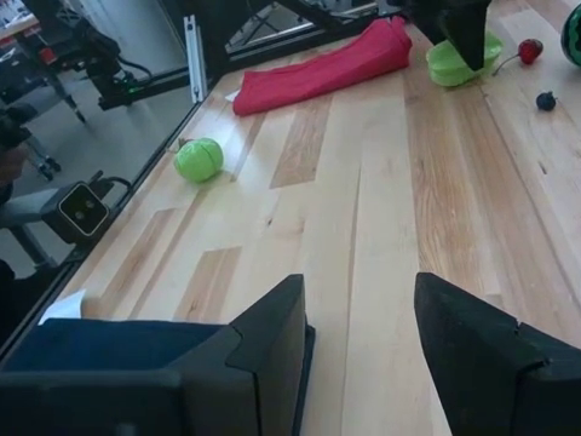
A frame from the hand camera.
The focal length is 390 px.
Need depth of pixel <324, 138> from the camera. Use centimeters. 41.6 cm
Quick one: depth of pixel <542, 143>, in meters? 0.288 m
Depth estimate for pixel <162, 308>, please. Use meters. 0.304 m
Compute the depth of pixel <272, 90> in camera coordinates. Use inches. 21.3 in
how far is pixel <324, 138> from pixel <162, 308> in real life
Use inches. 9.1 in
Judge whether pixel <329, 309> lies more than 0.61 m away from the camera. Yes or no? No
